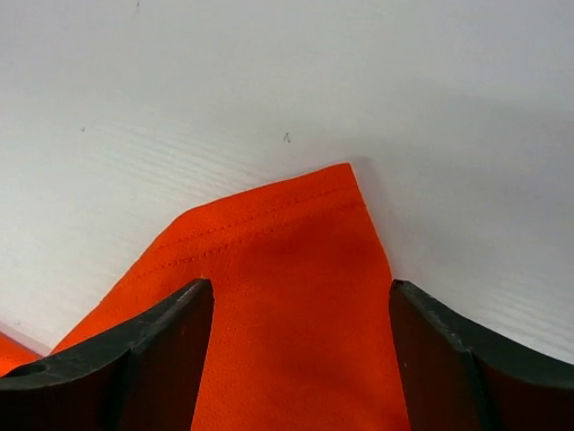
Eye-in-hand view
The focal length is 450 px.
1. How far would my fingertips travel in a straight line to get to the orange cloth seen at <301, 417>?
5.1 cm
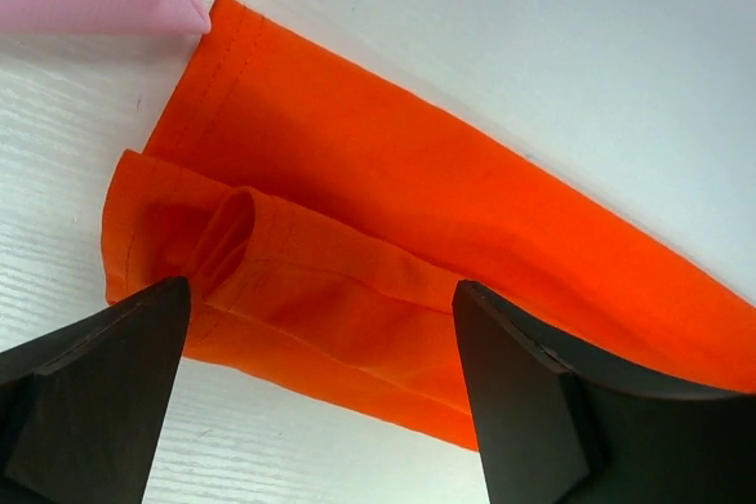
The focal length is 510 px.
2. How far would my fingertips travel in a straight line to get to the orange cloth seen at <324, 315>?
1.7 cm
